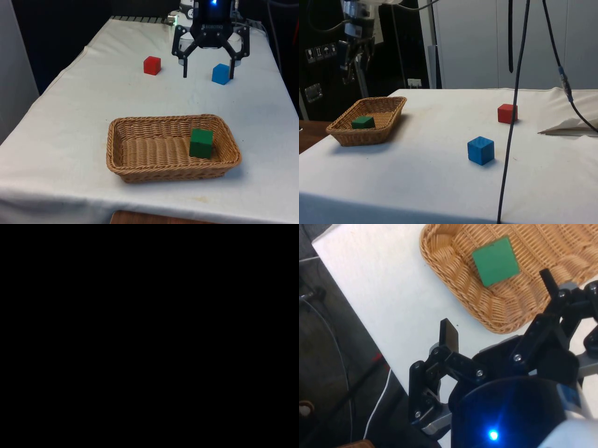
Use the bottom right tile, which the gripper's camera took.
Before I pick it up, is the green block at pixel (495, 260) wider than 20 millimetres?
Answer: yes
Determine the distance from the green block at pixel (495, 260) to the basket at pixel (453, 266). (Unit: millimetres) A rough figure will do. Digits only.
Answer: 72
